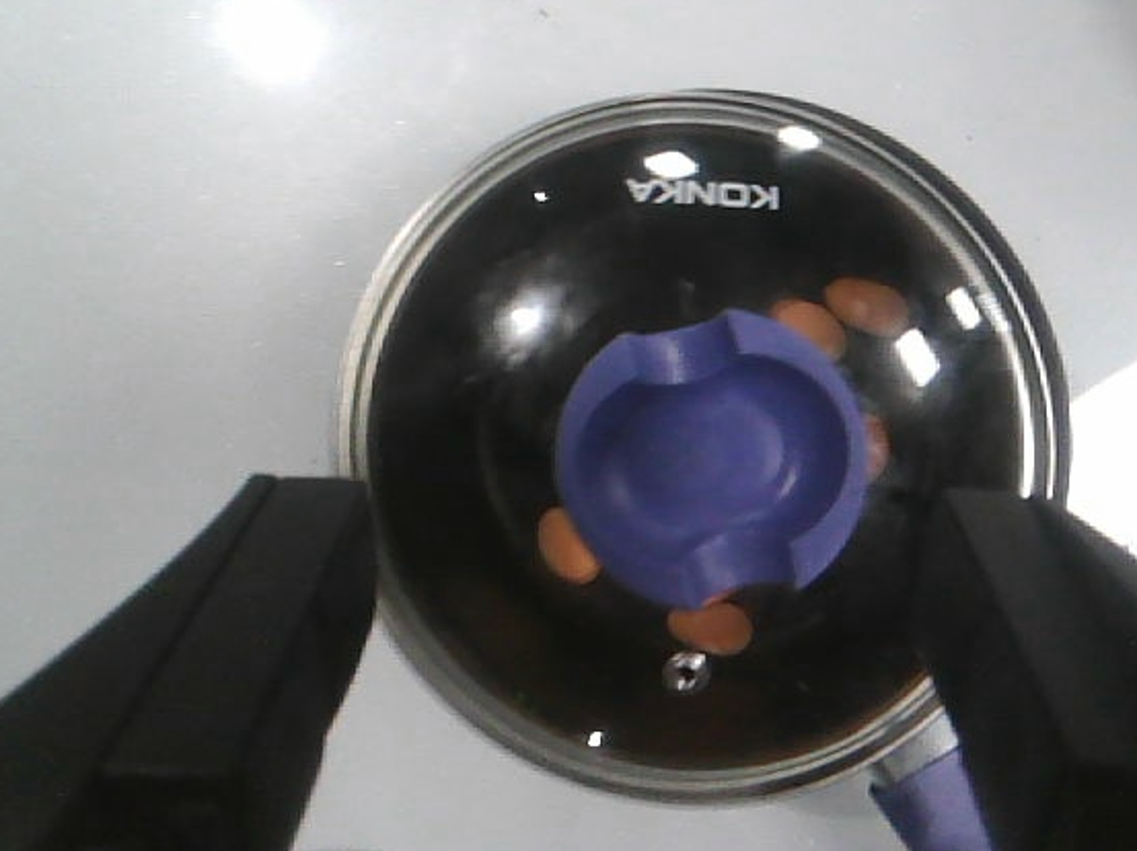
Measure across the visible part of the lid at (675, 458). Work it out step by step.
Actual span ≈ 16.6 cm
Endpoints: (512, 745), (865, 125)
Span in the image = √((865 - 512)² + (745 - 125)²) = 713 px
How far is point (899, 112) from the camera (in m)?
0.33
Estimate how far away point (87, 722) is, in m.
0.08
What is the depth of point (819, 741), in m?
0.23
